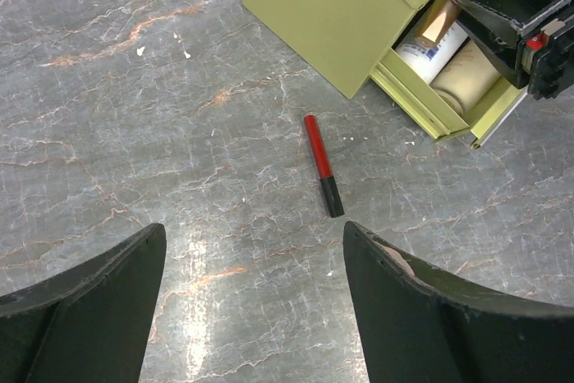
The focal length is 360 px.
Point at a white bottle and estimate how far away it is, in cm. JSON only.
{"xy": [427, 60], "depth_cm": 29.6}
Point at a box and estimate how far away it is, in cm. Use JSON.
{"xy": [340, 25], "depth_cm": 27.3}
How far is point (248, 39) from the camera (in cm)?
36.1
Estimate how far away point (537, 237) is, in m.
0.34
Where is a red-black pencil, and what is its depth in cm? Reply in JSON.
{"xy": [328, 183], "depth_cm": 33.2}
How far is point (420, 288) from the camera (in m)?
0.08
